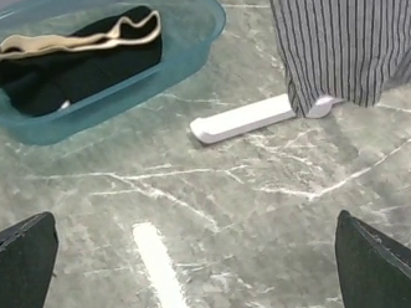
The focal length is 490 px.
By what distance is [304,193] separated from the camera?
61.6 centimetres

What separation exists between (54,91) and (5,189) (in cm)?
15.6

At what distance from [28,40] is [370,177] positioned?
0.506 meters

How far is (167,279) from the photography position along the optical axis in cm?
53.8

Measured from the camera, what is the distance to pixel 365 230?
0.124 m

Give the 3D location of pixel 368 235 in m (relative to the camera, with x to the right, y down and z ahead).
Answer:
(0.041, 0.020, 0.121)

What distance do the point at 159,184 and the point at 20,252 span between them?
494mm

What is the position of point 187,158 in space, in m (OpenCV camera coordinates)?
(-0.023, 0.006, 0.642)

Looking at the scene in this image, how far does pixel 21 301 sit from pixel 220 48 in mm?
690

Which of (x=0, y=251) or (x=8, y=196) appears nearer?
(x=0, y=251)

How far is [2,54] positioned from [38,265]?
611 millimetres

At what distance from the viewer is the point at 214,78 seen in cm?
73.7

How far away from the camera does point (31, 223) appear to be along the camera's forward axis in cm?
13.2

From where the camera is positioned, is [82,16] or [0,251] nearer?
[0,251]

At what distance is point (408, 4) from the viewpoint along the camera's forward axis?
14.06 inches

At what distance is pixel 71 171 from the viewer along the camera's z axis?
0.622 metres

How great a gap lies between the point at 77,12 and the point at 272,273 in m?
0.506

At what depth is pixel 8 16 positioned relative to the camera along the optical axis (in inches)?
27.58

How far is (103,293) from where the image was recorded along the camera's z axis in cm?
52.4

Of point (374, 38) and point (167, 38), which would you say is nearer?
point (374, 38)

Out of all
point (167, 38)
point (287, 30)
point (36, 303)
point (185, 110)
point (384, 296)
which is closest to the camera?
point (384, 296)

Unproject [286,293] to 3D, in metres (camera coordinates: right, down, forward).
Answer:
(0.089, 0.154, 0.532)

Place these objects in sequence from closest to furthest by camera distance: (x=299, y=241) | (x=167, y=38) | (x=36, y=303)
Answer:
(x=36, y=303) < (x=299, y=241) < (x=167, y=38)
